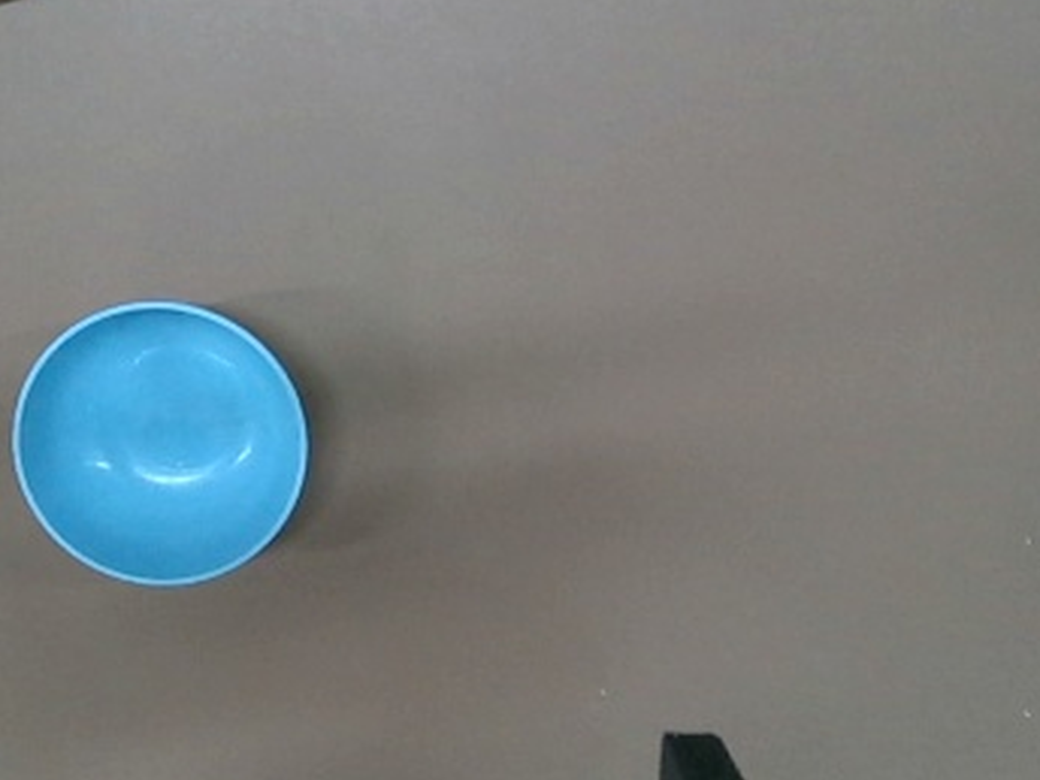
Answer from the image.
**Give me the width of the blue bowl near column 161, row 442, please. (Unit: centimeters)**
about 13.8 centimeters

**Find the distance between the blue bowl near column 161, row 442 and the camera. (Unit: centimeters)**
about 58.5 centimeters

